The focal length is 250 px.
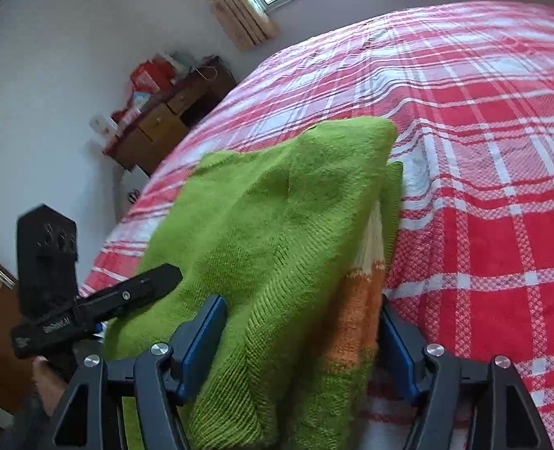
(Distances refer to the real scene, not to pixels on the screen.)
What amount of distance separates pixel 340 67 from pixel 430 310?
15.88 inches

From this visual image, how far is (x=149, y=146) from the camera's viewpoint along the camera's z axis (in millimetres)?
1452

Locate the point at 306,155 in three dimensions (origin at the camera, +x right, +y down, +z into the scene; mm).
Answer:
(15, -36, 125)

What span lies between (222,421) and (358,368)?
5.3 cm

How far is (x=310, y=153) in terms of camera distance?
0.406 ft

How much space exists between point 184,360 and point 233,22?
7.255ft

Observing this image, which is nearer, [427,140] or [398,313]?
[398,313]

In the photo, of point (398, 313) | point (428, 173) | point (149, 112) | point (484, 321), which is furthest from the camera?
point (149, 112)

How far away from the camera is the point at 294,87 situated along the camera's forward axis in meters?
0.396

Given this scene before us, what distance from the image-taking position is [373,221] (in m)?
0.104

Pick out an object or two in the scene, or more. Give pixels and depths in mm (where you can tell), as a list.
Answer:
- sweater (284, 217)
- wooden dresser (161, 123): 1492 mm

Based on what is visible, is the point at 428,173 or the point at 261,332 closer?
the point at 261,332

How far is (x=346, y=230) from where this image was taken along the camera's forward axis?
0.092 meters

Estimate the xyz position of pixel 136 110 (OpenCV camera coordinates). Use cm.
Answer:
(-93.2, -75.0, 134.8)

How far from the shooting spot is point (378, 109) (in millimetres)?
202

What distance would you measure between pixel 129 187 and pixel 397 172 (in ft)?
6.642

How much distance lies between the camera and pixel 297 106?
0.318 meters

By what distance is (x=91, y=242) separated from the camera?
1.528 metres
